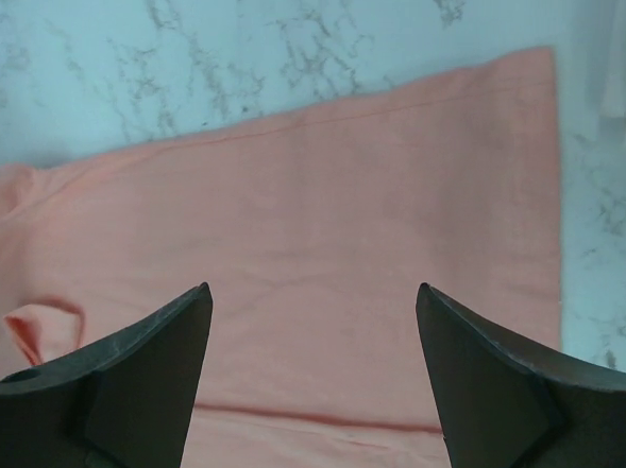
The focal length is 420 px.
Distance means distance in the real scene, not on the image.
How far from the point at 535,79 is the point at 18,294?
0.492 meters

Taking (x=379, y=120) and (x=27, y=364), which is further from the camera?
(x=27, y=364)

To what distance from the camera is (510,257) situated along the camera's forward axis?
0.251 meters

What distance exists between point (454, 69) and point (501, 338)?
0.212m

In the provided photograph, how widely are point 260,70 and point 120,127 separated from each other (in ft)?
0.464

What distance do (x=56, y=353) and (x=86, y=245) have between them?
116 mm

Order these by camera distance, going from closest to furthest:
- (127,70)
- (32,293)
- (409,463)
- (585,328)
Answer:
1. (585,328)
2. (409,463)
3. (127,70)
4. (32,293)

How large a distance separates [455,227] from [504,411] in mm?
195

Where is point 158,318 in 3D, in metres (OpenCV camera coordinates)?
(-0.041, 0.023, 0.110)

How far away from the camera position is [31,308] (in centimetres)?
41.2

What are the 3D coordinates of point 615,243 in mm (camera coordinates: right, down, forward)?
(171, 5, 231)

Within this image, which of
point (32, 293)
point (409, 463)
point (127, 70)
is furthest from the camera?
point (32, 293)

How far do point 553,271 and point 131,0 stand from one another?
38.2 centimetres

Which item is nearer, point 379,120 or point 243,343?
point 379,120

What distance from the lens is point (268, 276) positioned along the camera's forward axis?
314 mm

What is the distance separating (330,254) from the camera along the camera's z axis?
0.295m

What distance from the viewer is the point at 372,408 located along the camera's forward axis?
0.289 meters

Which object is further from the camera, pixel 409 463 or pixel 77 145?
pixel 77 145

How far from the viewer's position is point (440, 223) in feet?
0.871

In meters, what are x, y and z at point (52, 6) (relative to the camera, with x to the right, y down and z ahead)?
(-0.239, -0.208, 0.383)

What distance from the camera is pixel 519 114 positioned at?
0.245m

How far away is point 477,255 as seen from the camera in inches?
10.17

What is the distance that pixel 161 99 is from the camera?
0.342 m
